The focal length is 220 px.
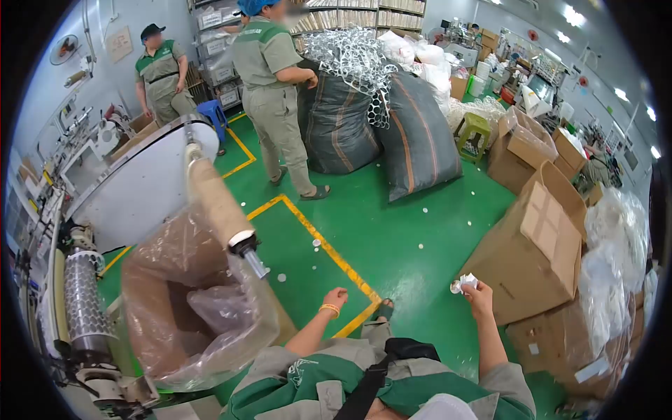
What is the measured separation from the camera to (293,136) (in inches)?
47.94

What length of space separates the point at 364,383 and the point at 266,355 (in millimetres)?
213

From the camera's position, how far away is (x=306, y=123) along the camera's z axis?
4.868 ft

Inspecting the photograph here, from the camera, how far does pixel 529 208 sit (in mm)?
808

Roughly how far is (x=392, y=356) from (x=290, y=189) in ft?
5.259

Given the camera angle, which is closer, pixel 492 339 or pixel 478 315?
pixel 492 339

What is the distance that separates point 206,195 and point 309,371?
1.613 feet

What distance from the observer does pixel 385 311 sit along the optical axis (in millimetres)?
1152

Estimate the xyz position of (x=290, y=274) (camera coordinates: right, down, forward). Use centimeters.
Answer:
(-30.8, 41.4, 134.7)

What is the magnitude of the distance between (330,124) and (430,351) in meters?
1.438

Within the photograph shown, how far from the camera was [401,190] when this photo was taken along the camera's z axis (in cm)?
146.2

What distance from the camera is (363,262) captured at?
1.390 meters

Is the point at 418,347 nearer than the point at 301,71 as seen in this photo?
Yes

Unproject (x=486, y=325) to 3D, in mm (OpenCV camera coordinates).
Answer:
(330, 252, 343)

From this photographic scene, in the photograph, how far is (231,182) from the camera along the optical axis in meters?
1.778

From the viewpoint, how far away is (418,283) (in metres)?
1.334

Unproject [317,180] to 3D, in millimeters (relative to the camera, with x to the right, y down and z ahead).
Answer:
(-161, -258, 1768)

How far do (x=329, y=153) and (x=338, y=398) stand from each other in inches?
62.66

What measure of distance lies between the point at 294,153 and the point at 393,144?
0.808 metres

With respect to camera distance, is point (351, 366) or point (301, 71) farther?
point (301, 71)

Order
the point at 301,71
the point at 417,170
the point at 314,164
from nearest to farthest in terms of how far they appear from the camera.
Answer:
the point at 301,71
the point at 417,170
the point at 314,164

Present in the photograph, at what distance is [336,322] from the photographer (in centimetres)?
120.9

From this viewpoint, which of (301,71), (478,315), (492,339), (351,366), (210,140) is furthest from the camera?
(301,71)
